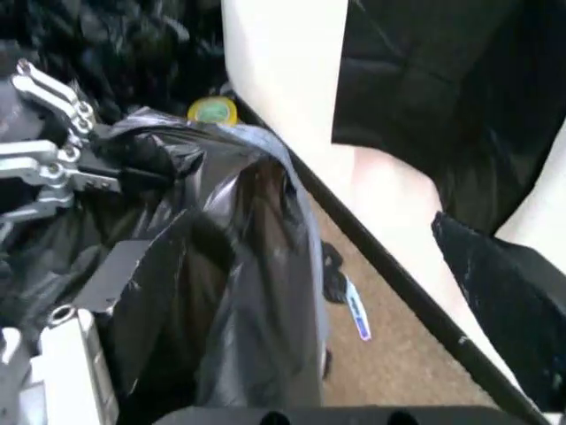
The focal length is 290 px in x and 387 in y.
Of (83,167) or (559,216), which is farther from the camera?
(559,216)

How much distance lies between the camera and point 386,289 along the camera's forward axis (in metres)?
0.592

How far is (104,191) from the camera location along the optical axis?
0.199m

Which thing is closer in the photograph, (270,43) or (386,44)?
(386,44)

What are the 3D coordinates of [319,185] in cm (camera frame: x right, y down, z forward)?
(9.5, -5.1, 68.4)

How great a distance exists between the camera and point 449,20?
333 mm

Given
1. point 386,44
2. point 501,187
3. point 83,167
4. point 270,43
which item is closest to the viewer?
point 83,167

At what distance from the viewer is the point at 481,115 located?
1.114ft

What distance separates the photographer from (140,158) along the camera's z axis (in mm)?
190

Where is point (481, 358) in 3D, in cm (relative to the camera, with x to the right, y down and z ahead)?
(34.4, 18.5, 48.0)

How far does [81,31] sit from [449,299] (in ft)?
2.910

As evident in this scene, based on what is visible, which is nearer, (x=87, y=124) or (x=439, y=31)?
(x=87, y=124)

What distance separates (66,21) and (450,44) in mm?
776

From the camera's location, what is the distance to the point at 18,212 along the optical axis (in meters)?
0.175

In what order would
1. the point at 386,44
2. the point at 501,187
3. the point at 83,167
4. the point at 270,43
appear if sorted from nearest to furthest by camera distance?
the point at 83,167 < the point at 501,187 < the point at 386,44 < the point at 270,43

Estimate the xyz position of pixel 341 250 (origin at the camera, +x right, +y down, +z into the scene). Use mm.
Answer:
(138, 61, 641)

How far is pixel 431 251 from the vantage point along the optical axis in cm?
49.7

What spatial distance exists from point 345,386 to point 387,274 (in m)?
0.197

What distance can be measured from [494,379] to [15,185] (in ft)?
2.113

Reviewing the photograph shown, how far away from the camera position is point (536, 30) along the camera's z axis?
10.29 inches

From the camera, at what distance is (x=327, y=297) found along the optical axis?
1.910 feet

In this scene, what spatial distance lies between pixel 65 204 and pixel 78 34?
64.6 centimetres

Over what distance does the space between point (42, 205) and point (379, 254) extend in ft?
1.824
